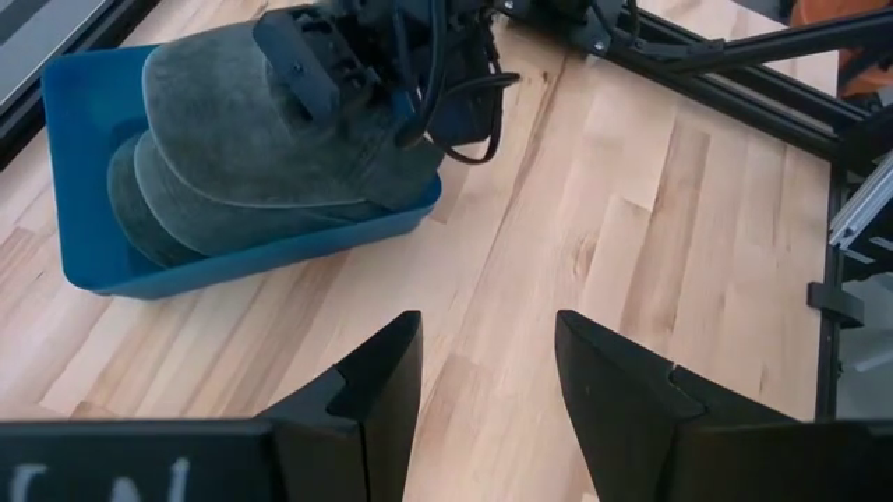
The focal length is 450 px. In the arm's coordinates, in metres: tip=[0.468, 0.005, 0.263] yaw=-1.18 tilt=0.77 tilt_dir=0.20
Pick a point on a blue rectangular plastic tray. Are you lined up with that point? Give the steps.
Blue rectangular plastic tray: pixel (265, 251)
Where the gripper would land if it went straight down: (402, 414)
Error right in the image ≈ -0.105 m
Error up in the image ≈ 0.103 m
Image right, in the arm's axes = (cos(yaw), sin(yaw)) = (cos(-1.18), sin(-1.18)) = (0.381, -0.925)
Image up, in the arm's axes = (-sin(yaw), cos(yaw)) = (0.925, 0.381)
Move = error right * image right + error up * image up = -0.105 * (0.381, -0.925) + 0.103 * (0.925, 0.381) = (0.055, 0.136) m
New position = tip + move = (0.468, 0.005) + (0.055, 0.136) = (0.523, 0.141) m
Length of the move = sqrt(0.055^2 + 0.136^2) = 0.147 m
Lined up (within 0.02 m)? 0.147 >= 0.02, so no
